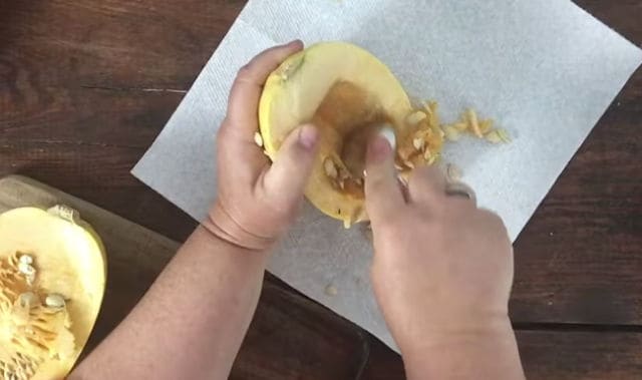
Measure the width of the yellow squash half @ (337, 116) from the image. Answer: 4.8 inches
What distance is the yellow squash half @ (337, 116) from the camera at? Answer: 41.5 inches
